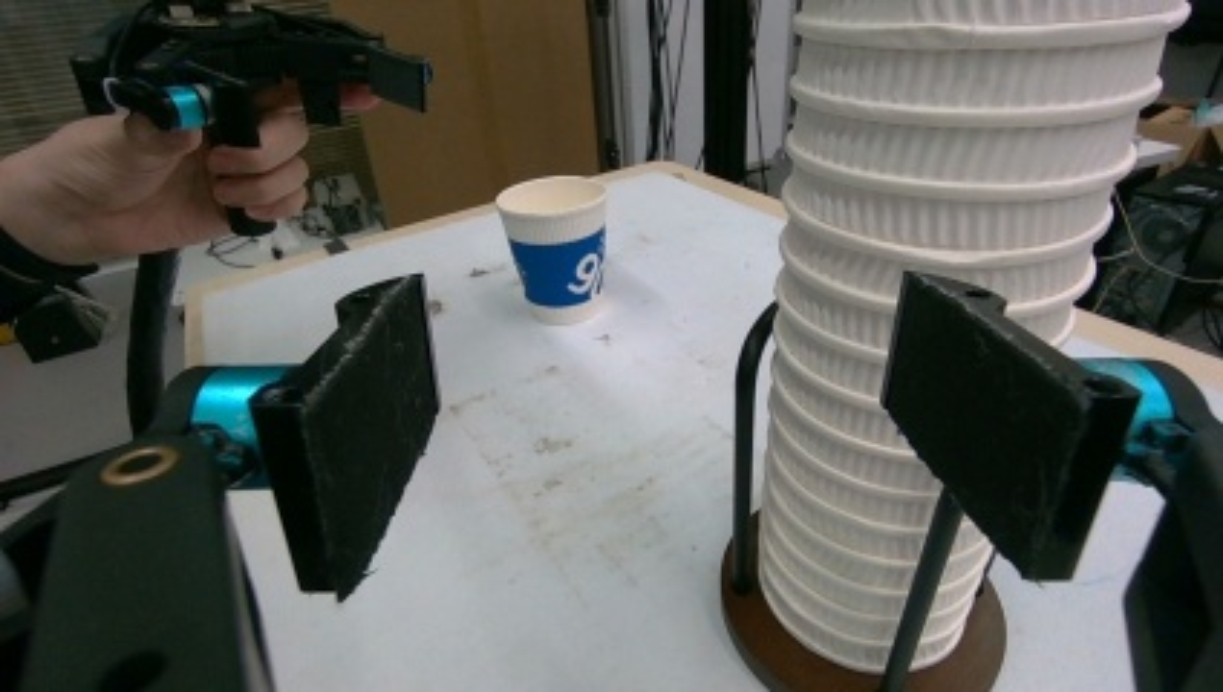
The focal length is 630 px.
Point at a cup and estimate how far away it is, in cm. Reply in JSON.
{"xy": [555, 252], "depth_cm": 43.9}
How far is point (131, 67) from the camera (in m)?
0.248
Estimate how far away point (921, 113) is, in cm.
12.7
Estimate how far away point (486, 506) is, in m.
0.320
